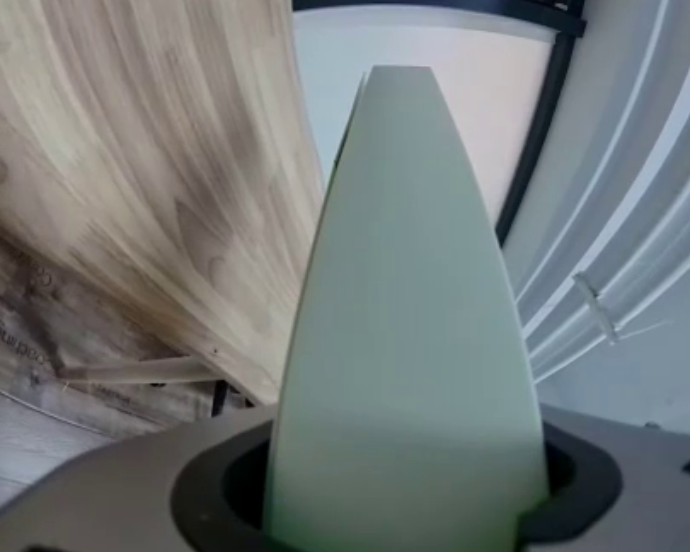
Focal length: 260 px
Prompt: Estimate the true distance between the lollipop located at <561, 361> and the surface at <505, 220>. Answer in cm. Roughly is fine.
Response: This image doesn't seem to have a lollipop in it.

Prompt: Find a panel and give the pixel.
Response: <404, 353>

